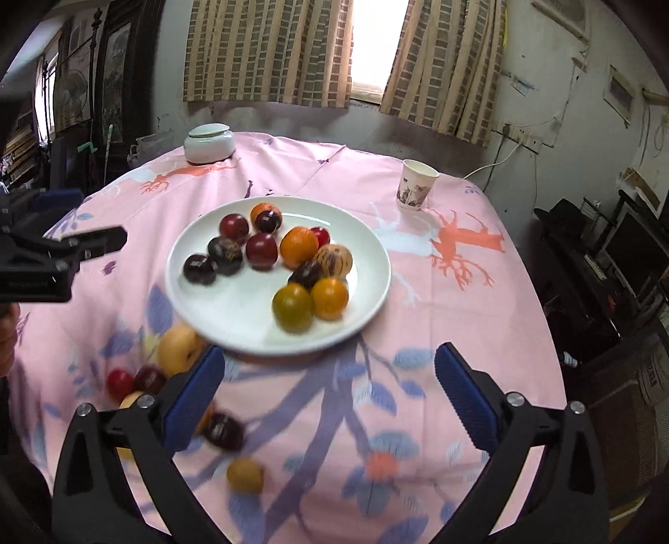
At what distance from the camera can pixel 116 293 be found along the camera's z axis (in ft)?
0.763

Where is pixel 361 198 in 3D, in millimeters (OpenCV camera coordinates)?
(56, -141, 470)

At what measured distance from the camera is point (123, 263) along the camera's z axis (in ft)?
0.886

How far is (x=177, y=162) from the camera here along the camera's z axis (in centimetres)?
53.4

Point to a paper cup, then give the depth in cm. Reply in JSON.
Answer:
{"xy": [418, 185], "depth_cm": 42.5}

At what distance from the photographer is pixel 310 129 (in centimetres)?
109.5

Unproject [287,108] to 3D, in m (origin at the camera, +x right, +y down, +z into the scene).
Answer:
(-0.213, -0.798, 1.047)

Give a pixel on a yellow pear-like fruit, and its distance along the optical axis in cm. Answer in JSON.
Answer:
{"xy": [180, 350], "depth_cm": 17.4}

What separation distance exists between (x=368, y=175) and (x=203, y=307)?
1.516 feet

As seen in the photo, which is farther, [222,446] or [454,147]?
[454,147]

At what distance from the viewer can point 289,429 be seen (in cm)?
17.2

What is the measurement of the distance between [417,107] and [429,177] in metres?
0.647

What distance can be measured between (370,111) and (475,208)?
2.494ft

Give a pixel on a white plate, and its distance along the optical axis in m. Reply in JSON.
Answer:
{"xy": [233, 329], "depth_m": 0.227}

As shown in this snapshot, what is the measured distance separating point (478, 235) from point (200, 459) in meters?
0.501

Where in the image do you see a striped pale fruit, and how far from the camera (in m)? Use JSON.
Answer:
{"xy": [333, 260], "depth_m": 0.271}

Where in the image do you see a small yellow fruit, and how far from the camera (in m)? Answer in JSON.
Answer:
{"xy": [245, 474], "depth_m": 0.125}

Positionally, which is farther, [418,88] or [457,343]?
[418,88]

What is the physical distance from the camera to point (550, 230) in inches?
33.63

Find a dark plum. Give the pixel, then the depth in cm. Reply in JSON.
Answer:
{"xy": [223, 431], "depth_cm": 14.6}

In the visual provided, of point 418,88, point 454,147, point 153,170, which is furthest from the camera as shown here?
point 454,147

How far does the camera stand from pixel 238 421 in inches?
6.24

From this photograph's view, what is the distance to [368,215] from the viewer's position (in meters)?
0.426
